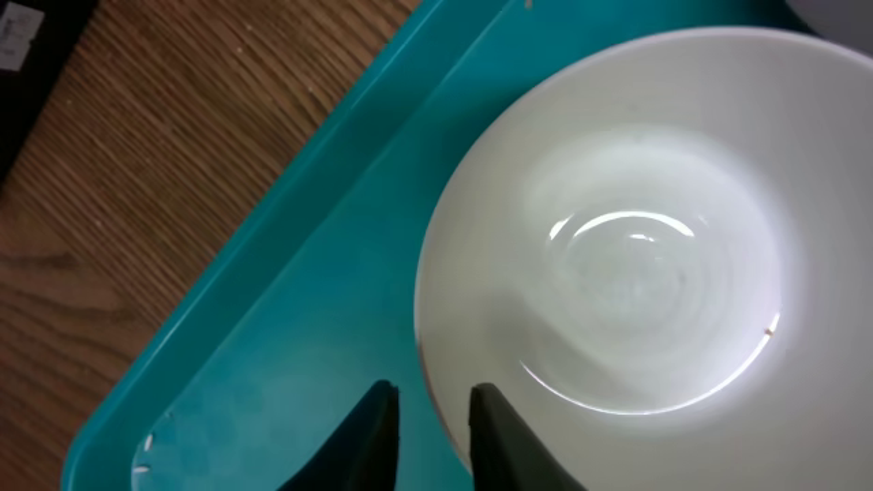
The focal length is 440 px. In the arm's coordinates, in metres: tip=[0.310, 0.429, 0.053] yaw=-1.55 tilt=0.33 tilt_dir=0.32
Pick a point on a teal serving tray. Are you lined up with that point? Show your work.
Teal serving tray: pixel (287, 332)
Spot straight below the gripper: (449, 329)
Offset right in the picture ≈ -0.058 m
Offset up in the picture ≈ -0.004 m
Picture right, in the arm's axes = (cos(yaw), sin(yaw)) = (cos(-1.55), sin(-1.55)) = (0.021, -1.000)
Picture up, in the arm's axes = (-sin(yaw), cos(yaw)) = (1.000, 0.021)
Move = offset right × picture right + offset up × picture up = -0.058 × (0.021, -1.000) + (-0.004) × (1.000, 0.021) = (-0.005, 0.058) m
New position = tip + move = (0.310, 0.429) + (-0.005, 0.058) = (0.305, 0.487) m
Distance to move = √((-0.005)² + 0.058²) = 0.058 m
Lined up (within 0.02 m)? 0.058 ≥ 0.02, so no
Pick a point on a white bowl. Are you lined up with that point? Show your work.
White bowl: pixel (644, 288)
Spot straight below the gripper: (449, 329)
Offset right in the picture ≈ 0.058 m
Offset up in the picture ≈ 0.018 m
Picture right, in the arm's axes = (cos(yaw), sin(yaw)) = (cos(-1.55), sin(-1.55)) = (0.021, -1.000)
Picture up, in the arm's axes = (-sin(yaw), cos(yaw)) = (1.000, 0.021)
Move = offset right × picture right + offset up × picture up = 0.058 × (0.021, -1.000) + 0.018 × (1.000, 0.021) = (0.019, -0.058) m
New position = tip + move = (0.310, 0.429) + (0.019, -0.058) = (0.329, 0.371) m
Distance to move = √(0.019² + (-0.058)²) = 0.061 m
Lined up (within 0.02 m)? 0.061 ≥ 0.02, so no
